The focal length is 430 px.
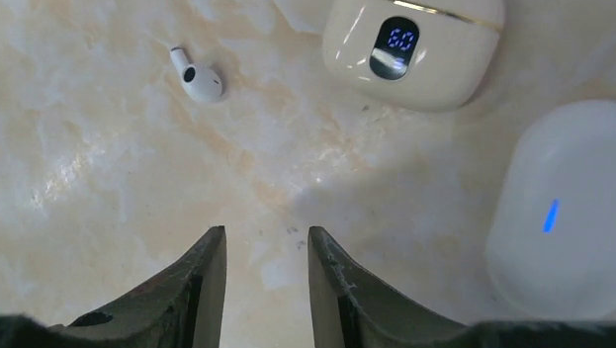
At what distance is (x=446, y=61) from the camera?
13.0 cm

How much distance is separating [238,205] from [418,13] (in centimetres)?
10.6

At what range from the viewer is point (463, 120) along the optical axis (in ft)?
0.496

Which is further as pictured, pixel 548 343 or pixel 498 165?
pixel 498 165

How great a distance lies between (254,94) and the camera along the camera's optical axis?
0.177 m

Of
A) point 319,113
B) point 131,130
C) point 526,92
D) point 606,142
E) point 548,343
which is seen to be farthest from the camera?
point 131,130

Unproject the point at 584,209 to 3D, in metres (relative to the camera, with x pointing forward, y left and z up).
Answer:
(0.122, -0.076, -0.010)

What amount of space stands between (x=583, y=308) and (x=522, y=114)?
0.202ft

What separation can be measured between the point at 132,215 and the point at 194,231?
38 millimetres

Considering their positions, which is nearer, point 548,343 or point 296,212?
point 548,343

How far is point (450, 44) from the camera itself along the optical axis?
12.9cm

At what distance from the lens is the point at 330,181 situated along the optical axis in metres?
0.171

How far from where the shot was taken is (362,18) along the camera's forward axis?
0.136 meters

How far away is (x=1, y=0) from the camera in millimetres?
222

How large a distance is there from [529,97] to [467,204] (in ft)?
0.133

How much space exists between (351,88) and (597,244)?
9.2 cm

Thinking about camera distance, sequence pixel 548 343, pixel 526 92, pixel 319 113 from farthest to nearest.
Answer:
pixel 319 113 → pixel 526 92 → pixel 548 343

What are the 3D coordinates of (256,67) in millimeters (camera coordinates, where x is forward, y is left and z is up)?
(175, 21, 44)

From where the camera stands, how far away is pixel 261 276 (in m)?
0.188

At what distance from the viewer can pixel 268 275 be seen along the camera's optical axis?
18.7cm

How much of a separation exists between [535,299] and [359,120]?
0.082 metres

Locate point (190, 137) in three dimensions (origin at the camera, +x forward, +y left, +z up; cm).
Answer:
(19.1, 5.4, 1.6)

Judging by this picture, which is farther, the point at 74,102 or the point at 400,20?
the point at 74,102
